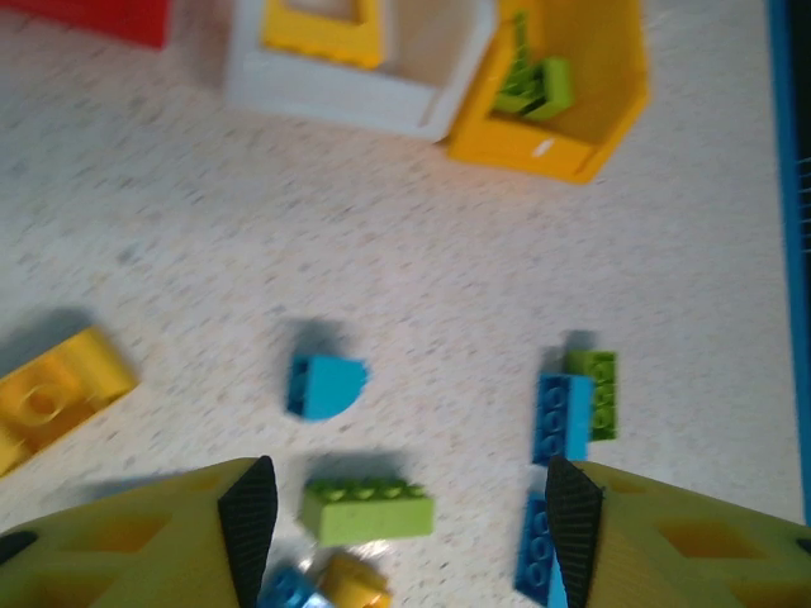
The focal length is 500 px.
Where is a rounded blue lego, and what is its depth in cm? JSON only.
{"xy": [326, 386], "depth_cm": 23.5}
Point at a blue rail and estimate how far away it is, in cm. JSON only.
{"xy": [792, 255], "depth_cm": 56.9}
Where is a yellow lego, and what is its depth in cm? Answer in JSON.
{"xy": [51, 394], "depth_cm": 19.0}
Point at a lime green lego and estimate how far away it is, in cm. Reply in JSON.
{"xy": [368, 511], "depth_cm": 24.2}
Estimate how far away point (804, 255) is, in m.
0.588
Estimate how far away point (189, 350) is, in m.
0.235
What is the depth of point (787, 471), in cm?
52.5
